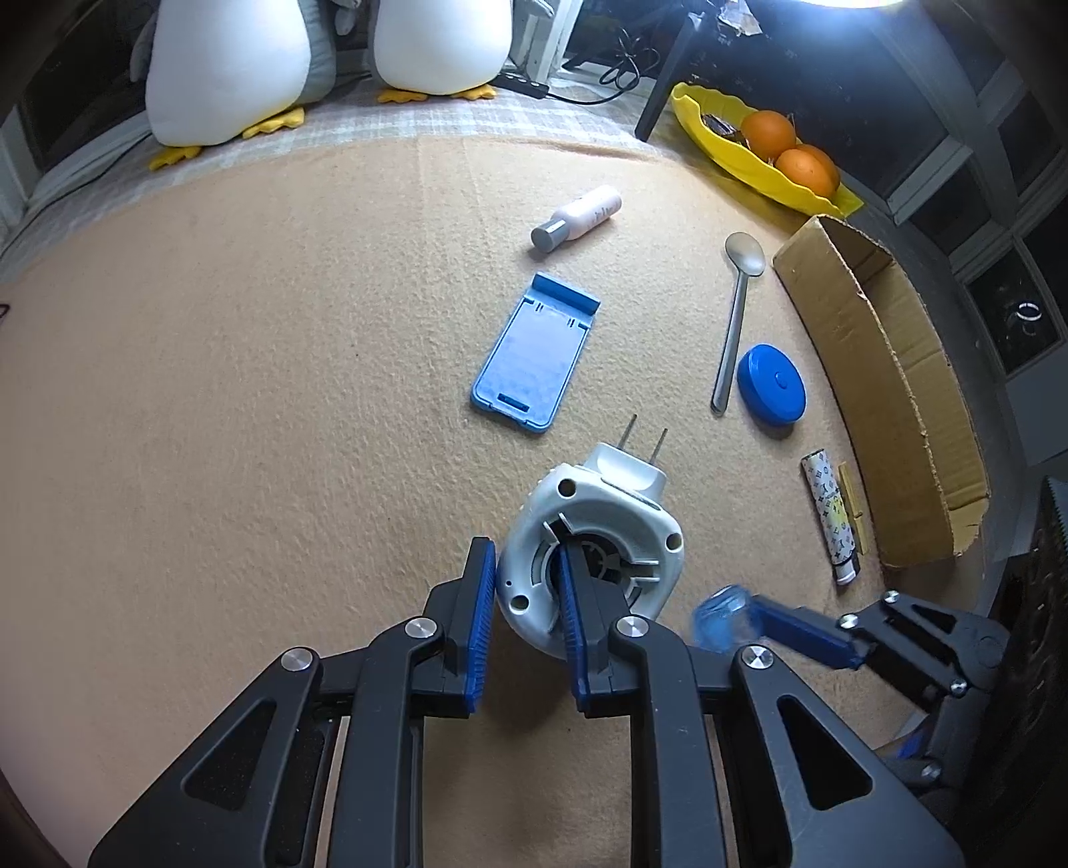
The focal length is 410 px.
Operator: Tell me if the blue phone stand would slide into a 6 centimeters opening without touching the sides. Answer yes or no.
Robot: yes
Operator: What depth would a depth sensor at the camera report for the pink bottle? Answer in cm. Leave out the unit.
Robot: 20.3
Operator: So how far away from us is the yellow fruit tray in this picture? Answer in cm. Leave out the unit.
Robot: 27.3
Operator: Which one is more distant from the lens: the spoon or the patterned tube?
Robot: spoon
